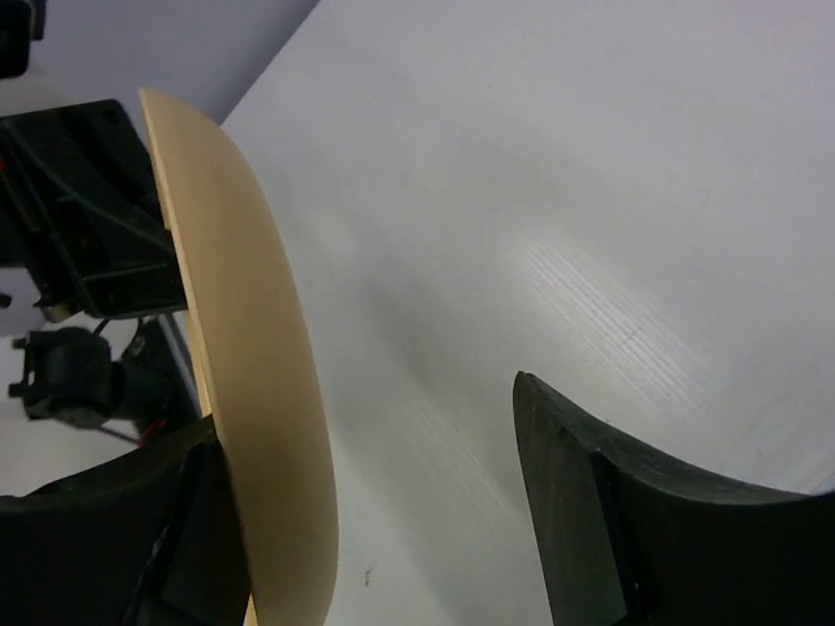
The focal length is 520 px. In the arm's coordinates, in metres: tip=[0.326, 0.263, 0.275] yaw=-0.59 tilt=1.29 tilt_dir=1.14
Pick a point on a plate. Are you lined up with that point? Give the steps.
Plate: pixel (248, 352)
Going straight down, the gripper lands at: (402, 383)
Offset right in the picture ~ -0.002 m
Offset up in the picture ~ -0.005 m (measured parallel to the ground, though from here the point appears above the landing spot)
Picture right, in the arm's axes = (cos(yaw), sin(yaw)) = (cos(-0.59), sin(-0.59)) = (0.831, -0.556)
Picture up, in the arm's axes = (-sin(yaw), cos(yaw)) = (0.556, 0.831)
Move = offset right * picture right + offset up * picture up = -0.002 * (0.831, -0.556) + (-0.005) * (0.556, 0.831) = (-0.004, -0.003) m
New position = tip + move = (0.326, 0.263) + (-0.004, -0.003) = (0.322, 0.260) m
Length of the move = sqrt((-0.004)**2 + (-0.003)**2) = 0.005 m
Lined up (within 0.02 m)? 0.005 < 0.02, so yes
